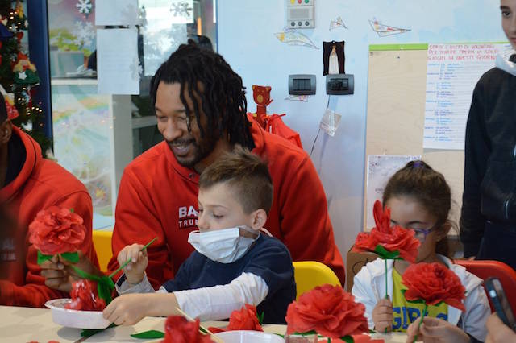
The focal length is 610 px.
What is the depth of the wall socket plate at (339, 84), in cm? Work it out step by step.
Endpoints: (325, 84), (354, 84)
Physical span ≈ 16.2 cm
Span in the image = 354 - 325 = 29 px
Distance = focal length × physical span / span in the image = 610 × 16.2 / 29 = 340.8 cm
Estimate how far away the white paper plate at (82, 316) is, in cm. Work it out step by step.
Endpoints: (45, 304), (107, 327)
Physical span ≈ 13.7 cm
Span in the image = √((107 - 45)² + (327 - 304)²) = 66 px
Distance = focal length × physical span / span in the image = 610 × 13.7 / 66 = 126.6 cm
